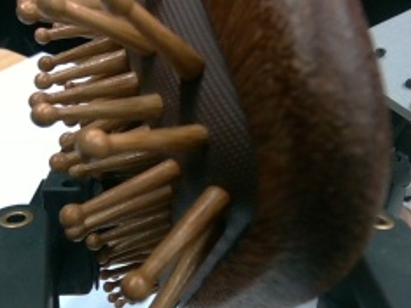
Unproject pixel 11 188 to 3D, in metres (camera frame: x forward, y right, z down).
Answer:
(0.346, -0.189, 0.033)

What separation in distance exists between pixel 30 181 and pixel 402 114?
31.6 centimetres

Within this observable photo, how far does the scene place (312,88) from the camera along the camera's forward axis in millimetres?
49

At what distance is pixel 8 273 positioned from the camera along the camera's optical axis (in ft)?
0.191

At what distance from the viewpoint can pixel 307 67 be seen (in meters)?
0.049

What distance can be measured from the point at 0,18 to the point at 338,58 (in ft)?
5.102

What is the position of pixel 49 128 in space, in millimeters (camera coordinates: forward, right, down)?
(434, -186, -31)

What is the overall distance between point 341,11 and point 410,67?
7.22 inches

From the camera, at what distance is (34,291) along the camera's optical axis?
0.183 feet

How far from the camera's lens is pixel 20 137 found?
1.345 feet

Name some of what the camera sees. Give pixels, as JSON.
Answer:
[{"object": "bristles", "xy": [127, 139]}]

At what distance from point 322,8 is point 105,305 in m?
0.279

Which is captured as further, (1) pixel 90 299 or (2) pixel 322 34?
(1) pixel 90 299

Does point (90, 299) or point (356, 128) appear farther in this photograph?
point (90, 299)

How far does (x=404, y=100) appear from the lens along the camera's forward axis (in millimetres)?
203

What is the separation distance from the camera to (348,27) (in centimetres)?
4.9

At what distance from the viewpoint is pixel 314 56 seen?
0.161 feet
